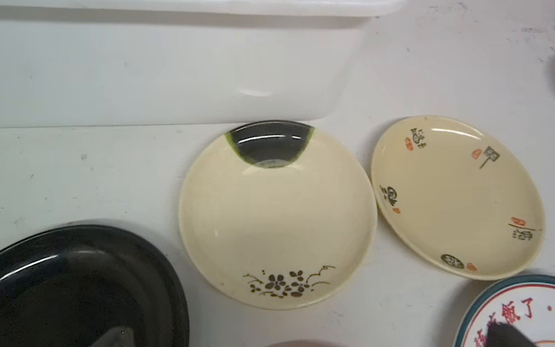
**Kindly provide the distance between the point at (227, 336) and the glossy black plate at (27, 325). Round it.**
Approximately 12 cm.

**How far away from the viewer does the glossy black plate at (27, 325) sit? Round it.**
Approximately 24 cm.

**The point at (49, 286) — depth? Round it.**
Approximately 25 cm.

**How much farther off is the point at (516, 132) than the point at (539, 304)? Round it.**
Approximately 10 cm.

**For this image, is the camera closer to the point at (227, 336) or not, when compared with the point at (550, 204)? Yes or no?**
Yes.

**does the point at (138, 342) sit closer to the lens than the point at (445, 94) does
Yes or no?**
Yes.

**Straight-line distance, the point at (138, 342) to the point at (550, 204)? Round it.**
Approximately 35 cm.

